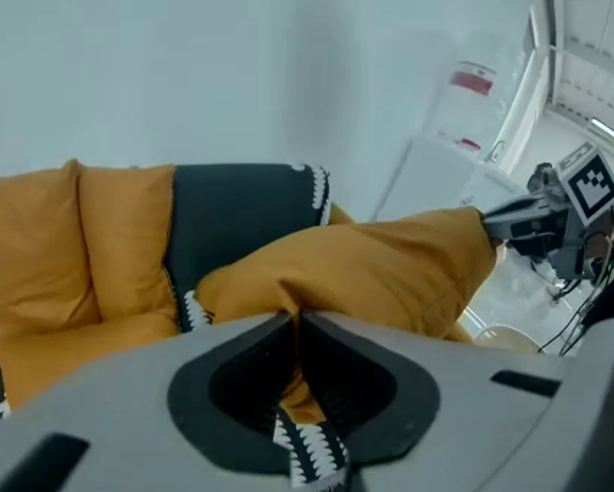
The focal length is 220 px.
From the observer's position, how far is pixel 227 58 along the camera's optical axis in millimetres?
325

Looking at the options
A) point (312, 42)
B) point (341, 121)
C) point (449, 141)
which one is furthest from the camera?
point (449, 141)

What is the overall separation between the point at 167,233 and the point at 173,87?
0.302 meters

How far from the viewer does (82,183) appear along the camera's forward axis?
24.8 cm

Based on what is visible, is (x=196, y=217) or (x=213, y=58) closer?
(x=213, y=58)

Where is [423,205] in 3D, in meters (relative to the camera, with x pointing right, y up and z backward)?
(0.480, 0.153, -0.834)

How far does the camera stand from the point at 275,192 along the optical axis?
1.832ft

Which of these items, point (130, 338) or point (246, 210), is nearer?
point (130, 338)

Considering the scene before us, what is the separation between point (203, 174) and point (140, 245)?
0.212 meters

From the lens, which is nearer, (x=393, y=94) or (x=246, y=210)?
(x=246, y=210)

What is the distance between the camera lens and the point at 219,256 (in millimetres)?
537

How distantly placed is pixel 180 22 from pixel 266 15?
0.599 ft

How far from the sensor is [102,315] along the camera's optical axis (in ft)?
1.056

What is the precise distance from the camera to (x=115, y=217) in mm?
290

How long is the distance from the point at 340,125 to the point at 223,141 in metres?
0.357

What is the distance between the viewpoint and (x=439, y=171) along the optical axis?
744 mm

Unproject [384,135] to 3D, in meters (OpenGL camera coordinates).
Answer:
(0.296, 0.395, -0.718)

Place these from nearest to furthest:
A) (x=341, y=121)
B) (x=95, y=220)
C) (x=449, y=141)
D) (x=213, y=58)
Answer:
(x=95, y=220)
(x=213, y=58)
(x=341, y=121)
(x=449, y=141)

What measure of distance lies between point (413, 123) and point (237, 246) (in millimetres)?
817

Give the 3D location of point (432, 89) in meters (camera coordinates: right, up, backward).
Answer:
(0.530, 0.604, -0.683)

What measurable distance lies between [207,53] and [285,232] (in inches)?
19.16

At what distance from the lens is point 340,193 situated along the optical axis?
80.2 cm

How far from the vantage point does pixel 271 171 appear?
1.768ft
